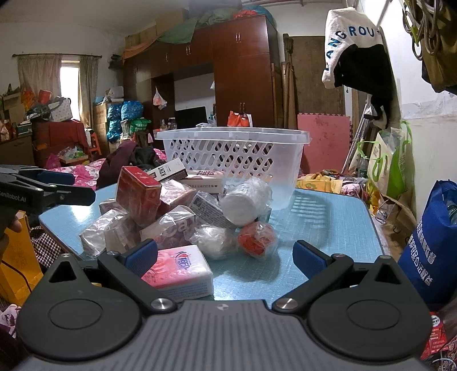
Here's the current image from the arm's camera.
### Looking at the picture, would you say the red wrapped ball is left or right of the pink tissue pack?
right

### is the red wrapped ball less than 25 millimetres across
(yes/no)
no

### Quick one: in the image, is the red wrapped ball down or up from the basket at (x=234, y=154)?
down

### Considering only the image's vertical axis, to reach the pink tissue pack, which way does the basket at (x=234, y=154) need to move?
down

